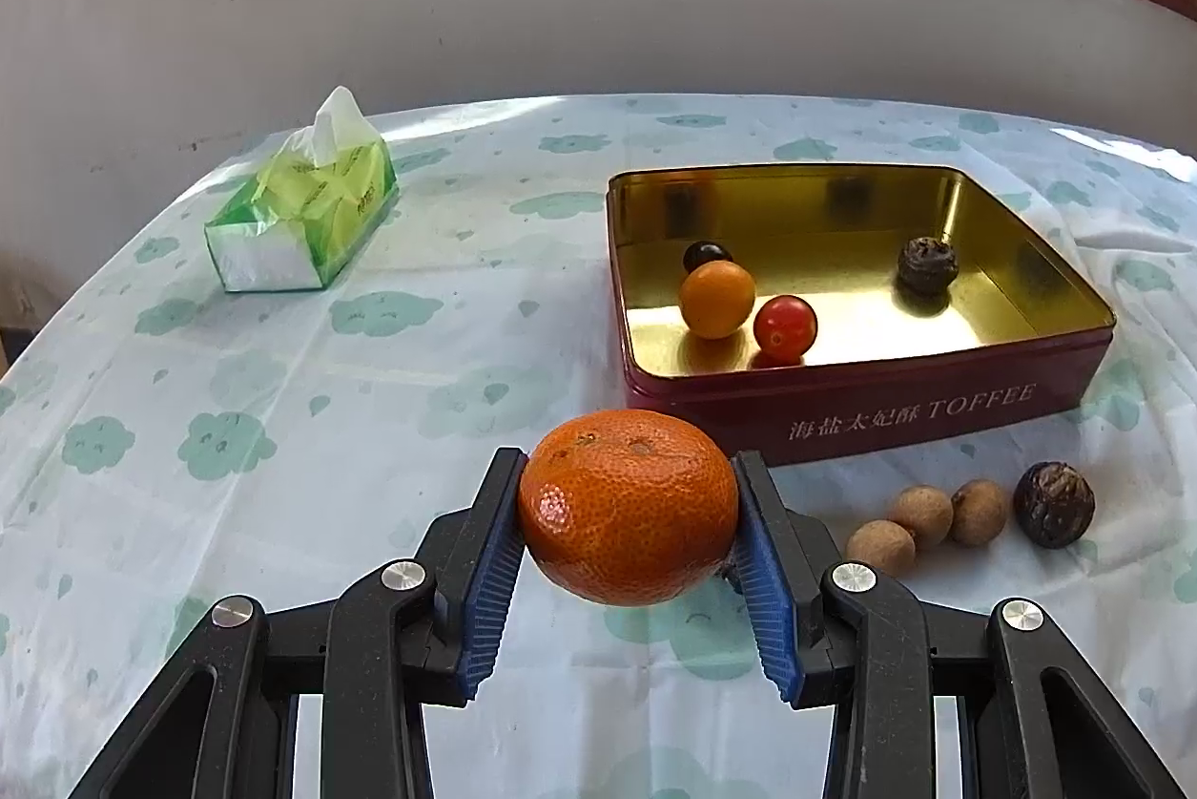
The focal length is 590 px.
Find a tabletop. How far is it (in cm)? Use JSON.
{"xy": [148, 391], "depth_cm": 26.1}
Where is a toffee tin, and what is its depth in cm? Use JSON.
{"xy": [901, 406], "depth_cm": 20.9}
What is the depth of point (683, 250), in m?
0.352
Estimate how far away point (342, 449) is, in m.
0.234
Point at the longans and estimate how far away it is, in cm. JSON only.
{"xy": [920, 515], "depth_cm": 17.4}
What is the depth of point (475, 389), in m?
0.264
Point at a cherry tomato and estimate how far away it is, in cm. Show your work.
Location: (784, 326)
Endpoints: (753, 330), (817, 330)
Apparent size = 817 - 753 = 64 px
True size ≈ 3.0 cm
Depth = focal length × true size / apparent size = 590 × 3.0 / 64 = 27.7 cm
